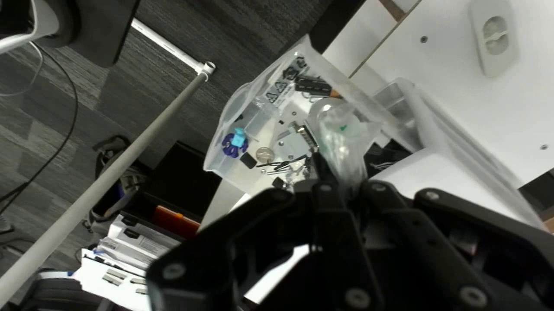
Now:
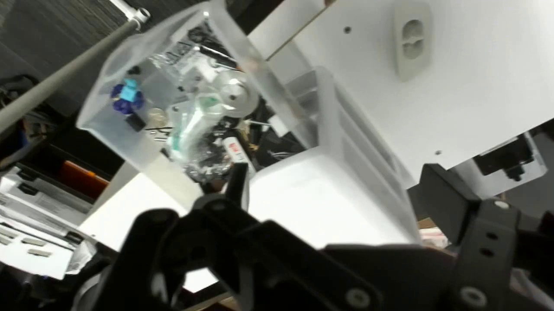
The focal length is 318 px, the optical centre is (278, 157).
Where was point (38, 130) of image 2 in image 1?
[131, 181]
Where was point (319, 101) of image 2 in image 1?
[411, 108]
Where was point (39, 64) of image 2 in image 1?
[127, 124]
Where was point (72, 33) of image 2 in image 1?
[152, 94]
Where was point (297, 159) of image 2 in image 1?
[405, 166]
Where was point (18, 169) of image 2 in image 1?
[122, 216]
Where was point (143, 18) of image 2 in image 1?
[210, 70]
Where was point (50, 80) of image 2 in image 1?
[143, 137]
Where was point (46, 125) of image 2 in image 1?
[137, 177]
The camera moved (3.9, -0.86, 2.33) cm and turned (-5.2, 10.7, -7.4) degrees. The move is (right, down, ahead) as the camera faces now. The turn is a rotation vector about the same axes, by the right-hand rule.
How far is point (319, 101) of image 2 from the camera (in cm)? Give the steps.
Same point in image 1: (411, 108)
Lens distortion: small
Corrected for the turn = (411, 108) rotated by (5.2, -10.7, 7.4) degrees = (354, 95)
Disparity in x = 354 - 319 = 35 px
Pixels from centre = 354 - 278 = 76 px
Depth = (focal length * move right - pixels from centre * move ahead) / disparity = (318 * 3.9 - 76 * 2.33) / 35 = (1240.2 - 177.08) / 35 = 1063.12 / 35 = 30.4 cm
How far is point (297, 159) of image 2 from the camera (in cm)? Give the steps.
Same point in image 1: (405, 166)
Lens distortion: small
Corrected for the turn = (405, 166) rotated by (5.2, -10.7, 7.4) degrees = (340, 149)
Disparity in x = 340 - 297 = 43 px
Pixels from centre = 340 - 278 = 62 px
Depth = (focal length * move right - pixels from centre * move ahead) / disparity = (318 * 3.9 - 62 * 2.33) / 43 = (1240.2 - 144.46) / 43 = 1095.74 / 43 = 25.5 cm
